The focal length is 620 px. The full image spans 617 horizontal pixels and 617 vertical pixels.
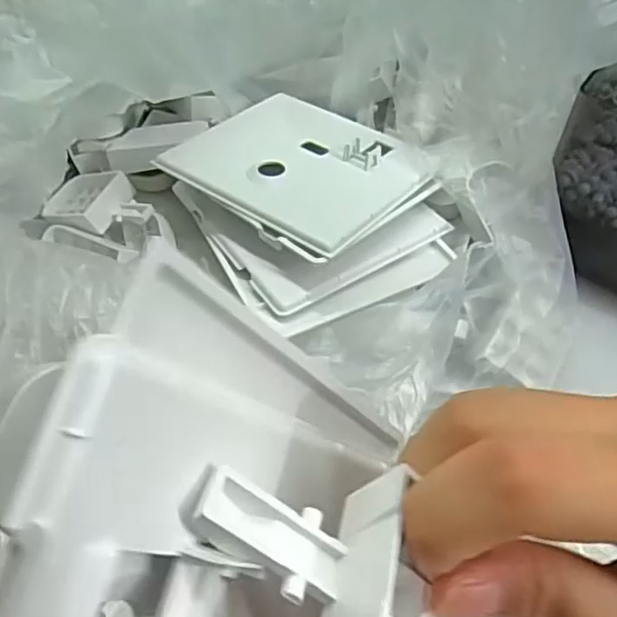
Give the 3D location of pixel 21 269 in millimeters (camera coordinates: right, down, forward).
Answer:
(-167, -23, 361)

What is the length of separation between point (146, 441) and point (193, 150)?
1.110 ft

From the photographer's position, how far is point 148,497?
0.390ft

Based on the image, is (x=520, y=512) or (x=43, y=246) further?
(x=43, y=246)

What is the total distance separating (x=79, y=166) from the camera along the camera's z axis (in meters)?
0.499

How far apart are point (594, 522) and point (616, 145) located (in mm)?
395

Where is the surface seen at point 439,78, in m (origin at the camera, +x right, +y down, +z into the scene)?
(0.095, -0.168, 0.452)

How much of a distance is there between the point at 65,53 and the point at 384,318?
221 millimetres

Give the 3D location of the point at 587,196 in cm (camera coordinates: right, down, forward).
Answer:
(17.9, -7.2, 39.7)

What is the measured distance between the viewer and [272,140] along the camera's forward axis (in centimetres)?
43.9

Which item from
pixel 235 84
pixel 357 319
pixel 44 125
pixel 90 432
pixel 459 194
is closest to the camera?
pixel 90 432

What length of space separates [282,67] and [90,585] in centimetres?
46.4

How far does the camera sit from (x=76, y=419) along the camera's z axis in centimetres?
10.7

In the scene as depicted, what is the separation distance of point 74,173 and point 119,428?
17.39 inches

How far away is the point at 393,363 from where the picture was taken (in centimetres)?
33.3

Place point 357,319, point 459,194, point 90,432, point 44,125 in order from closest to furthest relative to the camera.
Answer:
1. point 90,432
2. point 44,125
3. point 357,319
4. point 459,194

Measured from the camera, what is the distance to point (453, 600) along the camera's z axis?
0.133 m

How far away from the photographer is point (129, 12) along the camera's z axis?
36.7 centimetres

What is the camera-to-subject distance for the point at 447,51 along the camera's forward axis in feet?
1.457

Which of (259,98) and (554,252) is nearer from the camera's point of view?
(554,252)

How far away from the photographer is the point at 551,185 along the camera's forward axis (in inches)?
15.33

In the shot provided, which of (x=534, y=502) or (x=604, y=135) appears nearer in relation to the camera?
(x=534, y=502)
